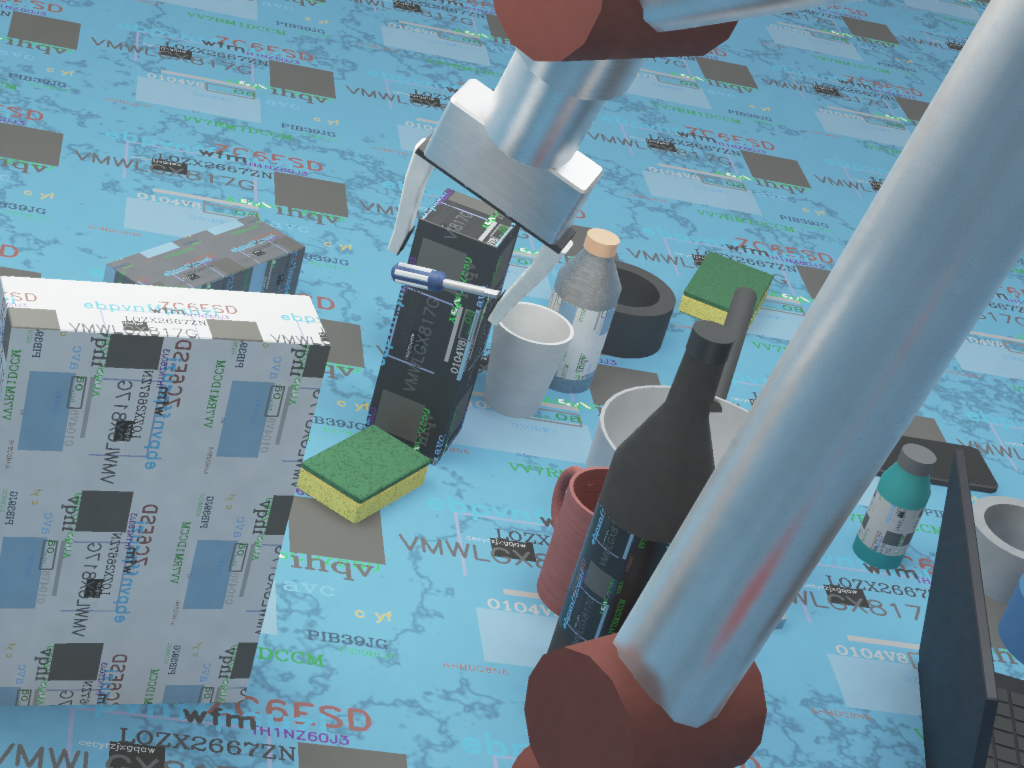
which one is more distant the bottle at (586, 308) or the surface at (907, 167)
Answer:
The bottle at (586, 308)
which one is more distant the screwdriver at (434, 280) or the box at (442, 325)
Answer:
The box
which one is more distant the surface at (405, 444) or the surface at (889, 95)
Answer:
The surface at (889, 95)
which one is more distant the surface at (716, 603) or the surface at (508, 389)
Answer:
The surface at (508, 389)
